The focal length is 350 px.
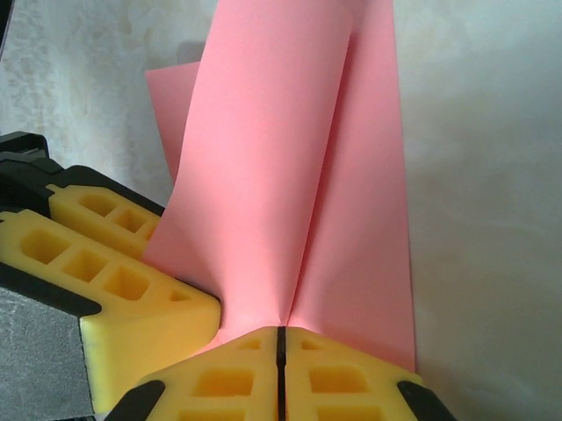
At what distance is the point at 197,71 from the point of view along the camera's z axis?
11.5cm

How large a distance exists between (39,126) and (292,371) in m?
0.36

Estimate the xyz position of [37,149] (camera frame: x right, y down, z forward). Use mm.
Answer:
(-102, -27, 143)

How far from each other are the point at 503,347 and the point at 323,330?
0.04 m

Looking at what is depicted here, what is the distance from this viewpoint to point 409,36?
0.06 m

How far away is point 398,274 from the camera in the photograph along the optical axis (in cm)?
7.6

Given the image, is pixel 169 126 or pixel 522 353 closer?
pixel 522 353

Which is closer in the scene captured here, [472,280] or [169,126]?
[472,280]

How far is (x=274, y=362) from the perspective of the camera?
0.07 m

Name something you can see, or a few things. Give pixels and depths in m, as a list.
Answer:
- plane (290, 175): 0.086 m

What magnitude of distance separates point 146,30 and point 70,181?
0.222 ft

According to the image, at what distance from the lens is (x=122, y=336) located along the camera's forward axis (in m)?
0.09

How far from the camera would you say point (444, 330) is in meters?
0.07

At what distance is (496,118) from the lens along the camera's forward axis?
56 mm

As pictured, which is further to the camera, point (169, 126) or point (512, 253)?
point (169, 126)

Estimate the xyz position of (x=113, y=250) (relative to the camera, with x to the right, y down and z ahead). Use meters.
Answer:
(-0.049, 0.011, 0.100)

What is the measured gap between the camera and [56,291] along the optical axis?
0.08 m

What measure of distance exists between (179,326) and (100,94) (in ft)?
0.49
